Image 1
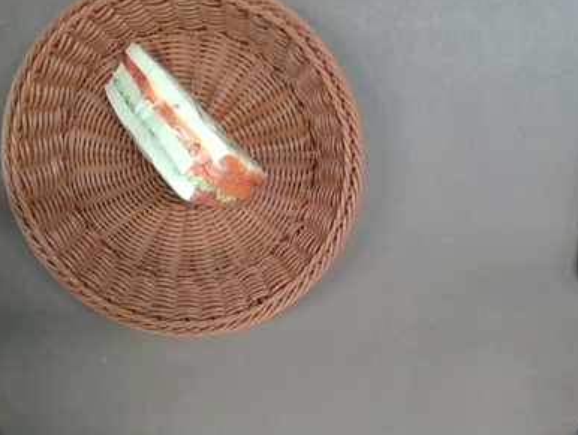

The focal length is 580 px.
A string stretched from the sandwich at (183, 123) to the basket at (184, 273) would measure 165 mm.
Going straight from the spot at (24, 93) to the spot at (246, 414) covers 360 mm.
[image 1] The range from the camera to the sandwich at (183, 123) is 425 mm.
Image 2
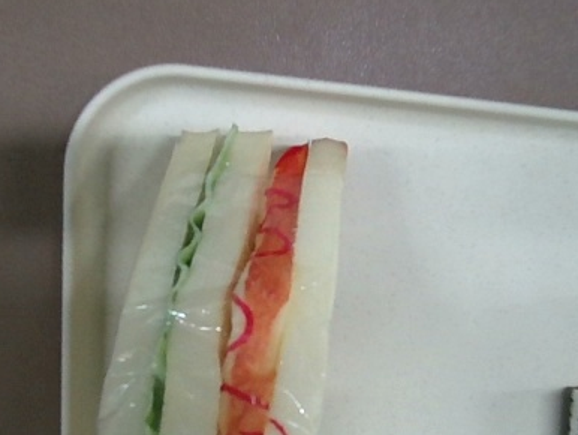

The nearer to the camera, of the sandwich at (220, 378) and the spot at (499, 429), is the sandwich at (220, 378).
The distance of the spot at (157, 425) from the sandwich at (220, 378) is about 16 mm.
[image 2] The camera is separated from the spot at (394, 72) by 196 mm.
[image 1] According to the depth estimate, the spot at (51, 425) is 571 mm from the camera.
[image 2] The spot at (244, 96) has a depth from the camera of 189 mm.
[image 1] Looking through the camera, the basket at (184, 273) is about 537 mm away.
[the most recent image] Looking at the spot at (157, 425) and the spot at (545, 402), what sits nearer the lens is the spot at (157, 425).
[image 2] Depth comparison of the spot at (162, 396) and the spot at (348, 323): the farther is the spot at (348, 323).
